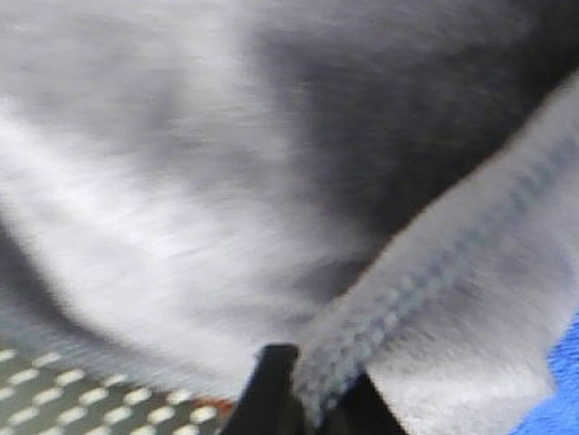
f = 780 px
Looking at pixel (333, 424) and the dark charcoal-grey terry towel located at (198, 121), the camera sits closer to pixel (333, 424).
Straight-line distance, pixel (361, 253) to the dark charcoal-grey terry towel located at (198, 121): 0.046 m.
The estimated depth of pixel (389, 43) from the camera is 0.149 m.
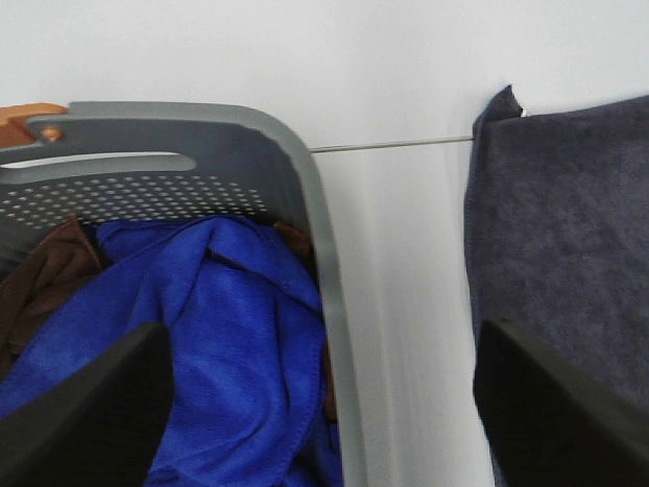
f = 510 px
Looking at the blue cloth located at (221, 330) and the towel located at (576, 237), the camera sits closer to the blue cloth.
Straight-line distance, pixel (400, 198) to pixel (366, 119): 0.078 m.
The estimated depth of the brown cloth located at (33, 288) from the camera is 0.366 m.
